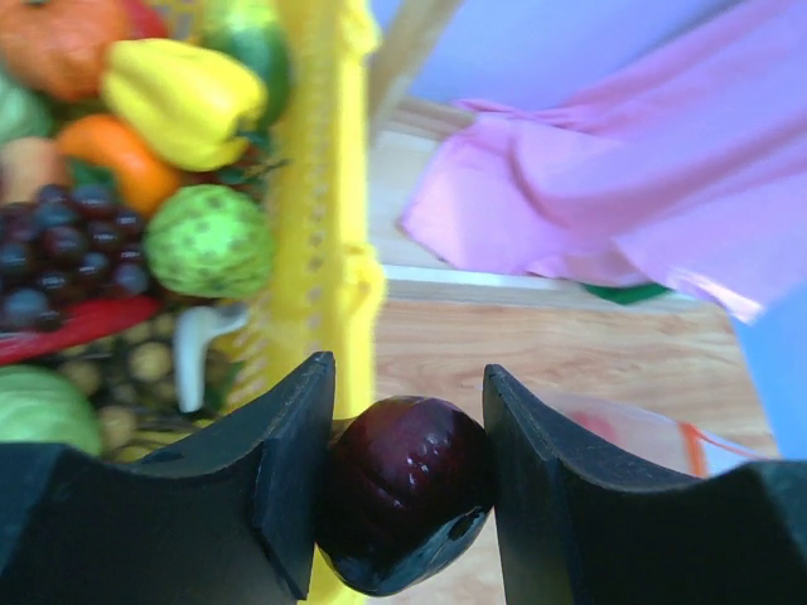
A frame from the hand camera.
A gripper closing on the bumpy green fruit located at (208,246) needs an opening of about eight centimetres.
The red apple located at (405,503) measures five centimetres across.
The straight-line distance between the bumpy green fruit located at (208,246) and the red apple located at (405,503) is twenty-four centimetres.
